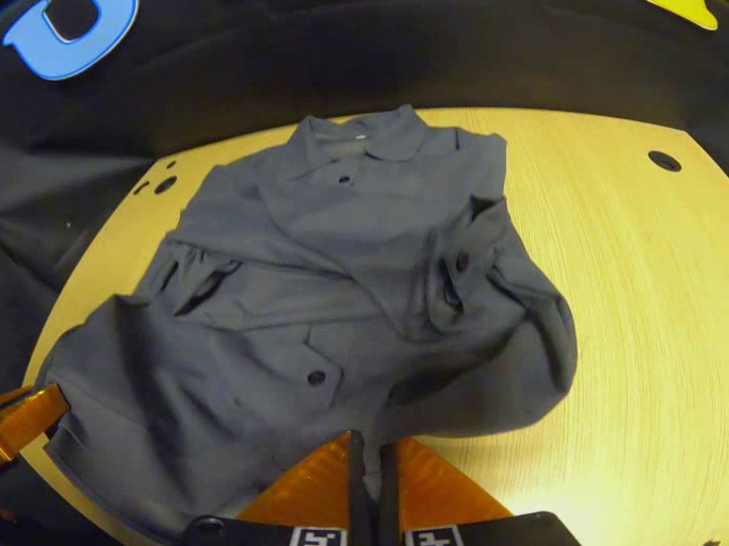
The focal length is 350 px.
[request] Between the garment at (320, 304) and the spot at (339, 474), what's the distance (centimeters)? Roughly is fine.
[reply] 20 cm
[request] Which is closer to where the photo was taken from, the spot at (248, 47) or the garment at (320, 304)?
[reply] the garment at (320, 304)
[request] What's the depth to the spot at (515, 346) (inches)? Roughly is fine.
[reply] 9 in
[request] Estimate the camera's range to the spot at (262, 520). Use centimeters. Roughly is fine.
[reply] 7 cm
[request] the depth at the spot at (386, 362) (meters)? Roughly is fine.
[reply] 0.26 m
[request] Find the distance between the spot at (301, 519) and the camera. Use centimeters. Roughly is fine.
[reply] 7 cm
